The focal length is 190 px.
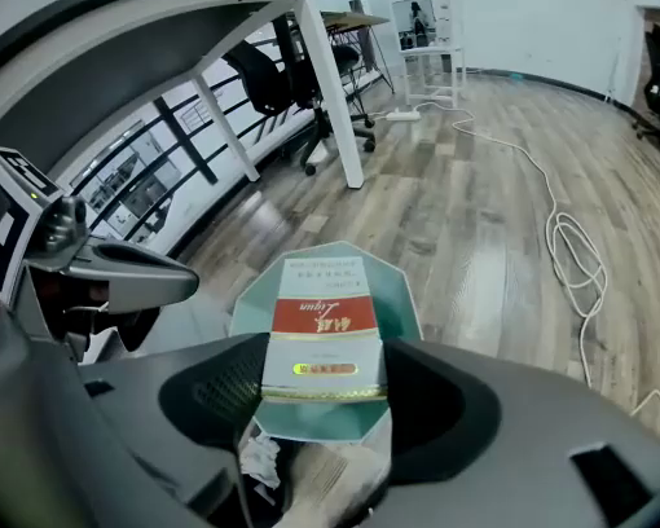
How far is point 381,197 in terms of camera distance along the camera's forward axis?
0.69 metres

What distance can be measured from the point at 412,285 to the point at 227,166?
50.83 inches

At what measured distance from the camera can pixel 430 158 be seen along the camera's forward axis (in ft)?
2.42

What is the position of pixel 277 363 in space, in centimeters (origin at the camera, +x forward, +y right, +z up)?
(8.3, -2.3, -4.5)

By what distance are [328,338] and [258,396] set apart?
4.2 centimetres

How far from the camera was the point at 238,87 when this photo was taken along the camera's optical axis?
892 mm

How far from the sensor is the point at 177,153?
794 mm

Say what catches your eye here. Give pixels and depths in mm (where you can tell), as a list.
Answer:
- carton [321,335]: 91 mm
- bin [403,291]

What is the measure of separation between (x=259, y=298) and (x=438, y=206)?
0.61 m

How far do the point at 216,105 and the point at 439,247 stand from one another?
1.16 m

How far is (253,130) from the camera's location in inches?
47.32

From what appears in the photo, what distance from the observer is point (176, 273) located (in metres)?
0.13

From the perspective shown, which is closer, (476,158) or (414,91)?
(476,158)

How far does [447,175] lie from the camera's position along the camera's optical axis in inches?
25.73

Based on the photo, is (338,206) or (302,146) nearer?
(338,206)

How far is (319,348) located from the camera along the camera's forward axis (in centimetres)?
8.7

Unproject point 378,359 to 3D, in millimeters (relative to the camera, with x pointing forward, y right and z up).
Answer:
(88, 23, -45)

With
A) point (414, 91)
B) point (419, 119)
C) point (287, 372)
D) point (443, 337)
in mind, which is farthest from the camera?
point (414, 91)
